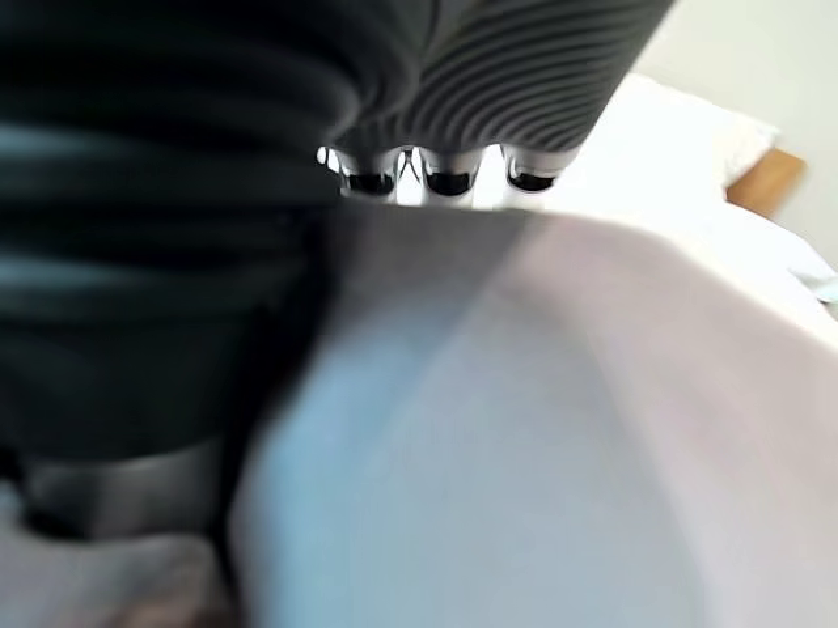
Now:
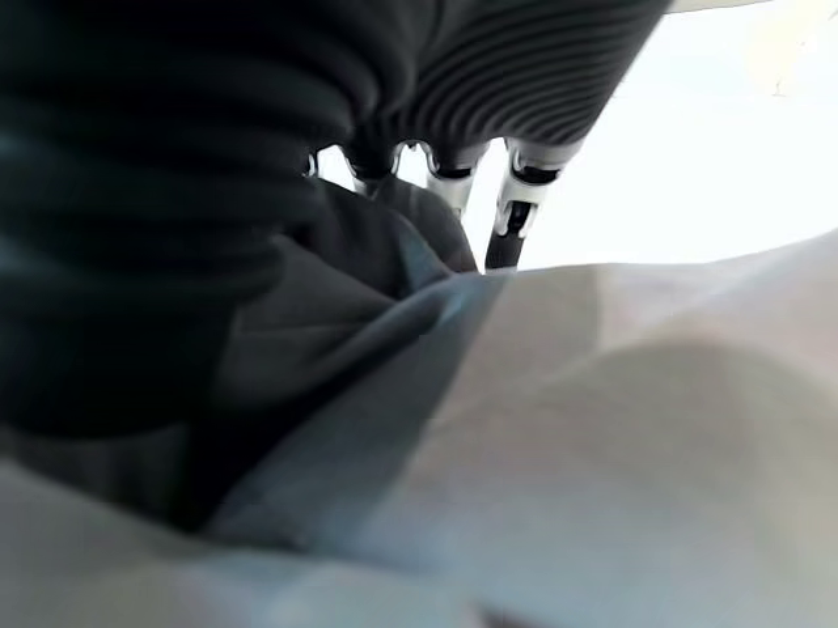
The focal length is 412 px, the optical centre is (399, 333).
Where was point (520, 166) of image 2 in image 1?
on the gripper
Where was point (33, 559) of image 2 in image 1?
out of view
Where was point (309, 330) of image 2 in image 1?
moved
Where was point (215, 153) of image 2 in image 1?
on the gripper
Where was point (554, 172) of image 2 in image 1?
on the gripper
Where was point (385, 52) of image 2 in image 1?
on the gripper
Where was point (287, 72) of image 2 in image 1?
on the gripper
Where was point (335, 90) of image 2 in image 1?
on the gripper
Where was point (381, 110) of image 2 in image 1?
on the gripper
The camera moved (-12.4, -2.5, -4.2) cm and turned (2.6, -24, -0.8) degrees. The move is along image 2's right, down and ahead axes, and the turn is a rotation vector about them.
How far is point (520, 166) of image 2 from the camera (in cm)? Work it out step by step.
Match in image 1: it moves with the camera, so can't triangulate
Estimated depth ≈ 11.7 cm
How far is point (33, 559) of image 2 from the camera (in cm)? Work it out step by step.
Match in image 1: out of view, so can't triangulate
Estimated depth ≈ 5.0 cm
